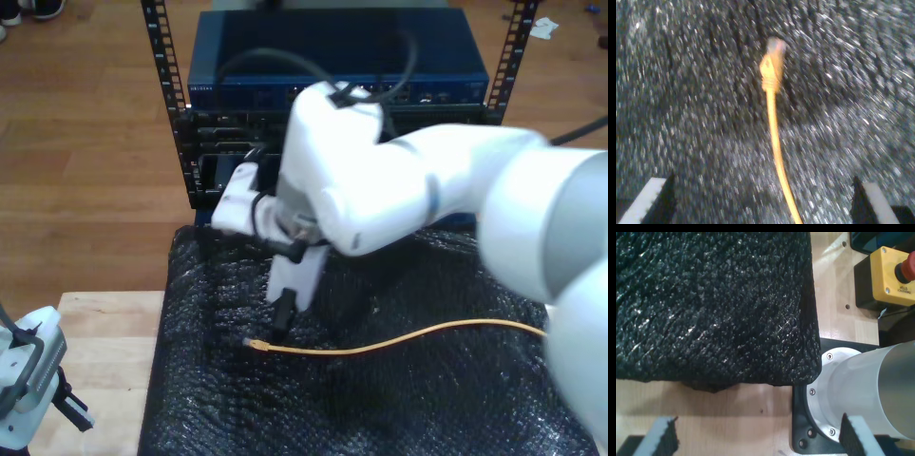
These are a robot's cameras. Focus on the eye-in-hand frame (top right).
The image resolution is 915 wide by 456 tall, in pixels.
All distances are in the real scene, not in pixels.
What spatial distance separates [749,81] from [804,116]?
0.05m

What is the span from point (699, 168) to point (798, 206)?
0.09 m

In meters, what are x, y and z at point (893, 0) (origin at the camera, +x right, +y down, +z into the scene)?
(0.088, -0.077, 0.219)

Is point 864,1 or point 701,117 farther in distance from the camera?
point 701,117

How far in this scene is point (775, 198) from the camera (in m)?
0.27

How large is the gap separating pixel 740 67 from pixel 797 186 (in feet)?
0.36

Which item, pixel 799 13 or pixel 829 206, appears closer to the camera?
pixel 799 13

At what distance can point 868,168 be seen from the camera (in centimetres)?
25.8

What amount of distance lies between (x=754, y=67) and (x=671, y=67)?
61mm

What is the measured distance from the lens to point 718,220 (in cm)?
27.3

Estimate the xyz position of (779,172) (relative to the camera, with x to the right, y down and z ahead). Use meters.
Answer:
(0.011, 0.048, 0.255)

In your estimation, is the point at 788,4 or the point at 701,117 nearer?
the point at 788,4

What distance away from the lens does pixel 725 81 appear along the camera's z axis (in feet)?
0.78

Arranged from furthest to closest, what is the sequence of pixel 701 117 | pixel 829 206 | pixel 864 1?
pixel 829 206
pixel 701 117
pixel 864 1

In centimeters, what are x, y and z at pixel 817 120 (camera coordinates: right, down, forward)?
(4.0, 0.7, 24.6)

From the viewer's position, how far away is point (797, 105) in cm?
24.3

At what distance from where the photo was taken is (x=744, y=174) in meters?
0.26

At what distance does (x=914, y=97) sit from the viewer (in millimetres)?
238

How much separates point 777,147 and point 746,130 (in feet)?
0.09

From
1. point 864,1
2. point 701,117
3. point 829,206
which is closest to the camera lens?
point 864,1

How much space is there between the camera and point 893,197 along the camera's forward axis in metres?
0.27

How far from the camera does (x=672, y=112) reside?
24.6 centimetres

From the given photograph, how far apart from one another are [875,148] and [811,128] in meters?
0.05
